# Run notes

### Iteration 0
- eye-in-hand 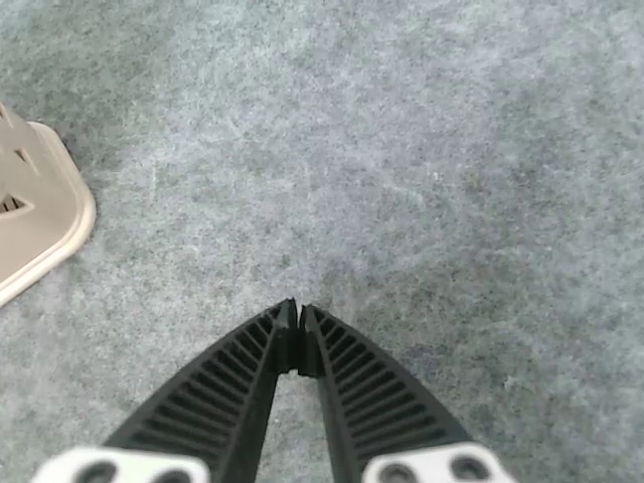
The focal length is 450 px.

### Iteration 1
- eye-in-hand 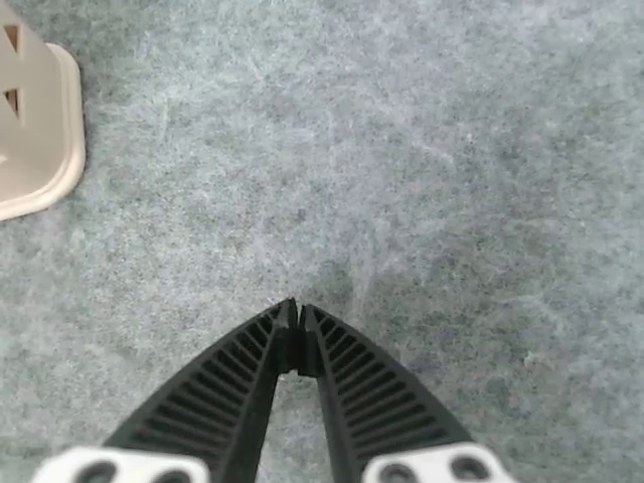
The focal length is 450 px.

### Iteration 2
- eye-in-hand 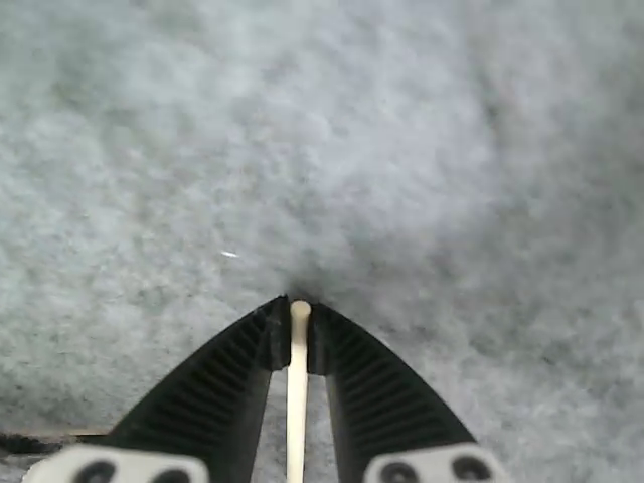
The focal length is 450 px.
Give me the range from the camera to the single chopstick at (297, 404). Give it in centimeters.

About 14.0 cm.

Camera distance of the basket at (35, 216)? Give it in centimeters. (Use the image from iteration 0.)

I'd estimate 15.5 cm.

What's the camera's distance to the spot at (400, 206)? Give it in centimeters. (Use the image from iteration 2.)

Around 11.2 cm.

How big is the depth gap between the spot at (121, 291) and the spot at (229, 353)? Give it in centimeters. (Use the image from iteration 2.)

Something like 2.7 cm.

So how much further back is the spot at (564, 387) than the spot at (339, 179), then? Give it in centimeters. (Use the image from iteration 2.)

About 3.4 cm.

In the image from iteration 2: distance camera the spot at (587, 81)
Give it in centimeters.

9.5 cm from the camera.

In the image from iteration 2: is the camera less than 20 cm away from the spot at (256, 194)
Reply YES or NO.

YES

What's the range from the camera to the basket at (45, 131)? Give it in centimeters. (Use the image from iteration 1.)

The camera is 14.9 cm from the basket at (45, 131).

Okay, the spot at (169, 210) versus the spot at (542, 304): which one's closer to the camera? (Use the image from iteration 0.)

The spot at (542, 304), I think.

